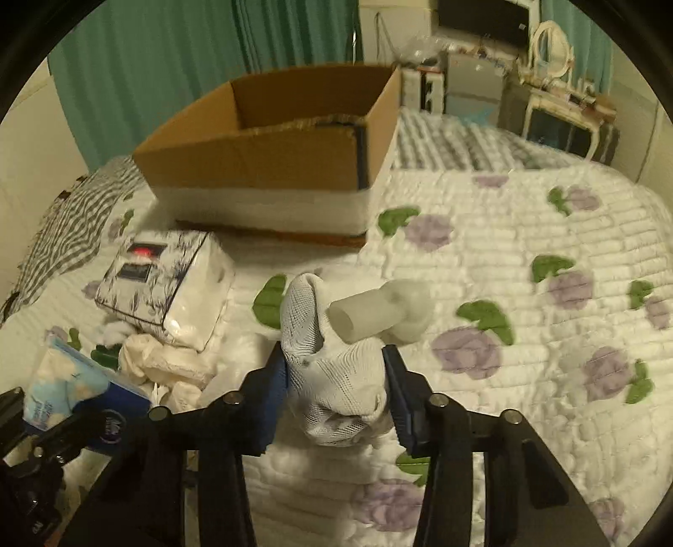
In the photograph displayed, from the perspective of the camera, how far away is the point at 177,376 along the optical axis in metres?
0.128

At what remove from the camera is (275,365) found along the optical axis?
0.313 ft

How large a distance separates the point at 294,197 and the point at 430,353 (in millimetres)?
135

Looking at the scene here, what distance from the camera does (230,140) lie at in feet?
0.435

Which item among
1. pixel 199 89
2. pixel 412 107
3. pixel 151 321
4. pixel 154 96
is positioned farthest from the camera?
pixel 412 107

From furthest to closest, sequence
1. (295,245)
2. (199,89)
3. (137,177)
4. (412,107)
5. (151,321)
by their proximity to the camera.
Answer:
(412,107) → (199,89) → (137,177) → (295,245) → (151,321)

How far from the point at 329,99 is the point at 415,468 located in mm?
351

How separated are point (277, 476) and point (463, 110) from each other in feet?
5.975

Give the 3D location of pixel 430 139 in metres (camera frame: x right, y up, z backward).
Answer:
(0.130, 0.197, -0.302)

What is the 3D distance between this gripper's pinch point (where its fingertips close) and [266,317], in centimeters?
7.7

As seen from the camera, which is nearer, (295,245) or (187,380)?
(187,380)

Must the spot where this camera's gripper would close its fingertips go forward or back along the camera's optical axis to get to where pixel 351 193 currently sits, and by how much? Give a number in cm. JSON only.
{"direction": "forward", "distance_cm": 2.7}

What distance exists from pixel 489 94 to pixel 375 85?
1.584 metres

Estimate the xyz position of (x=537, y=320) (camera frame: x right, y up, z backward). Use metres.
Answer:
(0.148, -0.028, -0.147)

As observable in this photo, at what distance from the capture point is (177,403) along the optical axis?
114 millimetres

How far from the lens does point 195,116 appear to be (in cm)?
21.6

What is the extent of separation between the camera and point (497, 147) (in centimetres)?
27.6

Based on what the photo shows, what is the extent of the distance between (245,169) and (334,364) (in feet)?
0.435

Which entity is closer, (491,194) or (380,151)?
(380,151)

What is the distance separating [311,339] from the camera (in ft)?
0.343

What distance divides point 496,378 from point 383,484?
94 mm

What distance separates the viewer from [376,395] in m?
0.089

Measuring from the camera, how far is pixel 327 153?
13.3cm

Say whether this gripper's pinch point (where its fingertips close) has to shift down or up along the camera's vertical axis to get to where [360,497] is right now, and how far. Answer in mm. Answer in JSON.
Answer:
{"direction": "down", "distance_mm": 83}

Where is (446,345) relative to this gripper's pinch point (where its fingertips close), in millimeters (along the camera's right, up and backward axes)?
(71, -4, -25)

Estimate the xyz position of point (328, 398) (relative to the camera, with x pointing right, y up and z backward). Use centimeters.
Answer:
(-0.3, -4.1, -8.6)

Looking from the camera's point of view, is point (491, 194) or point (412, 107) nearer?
point (491, 194)
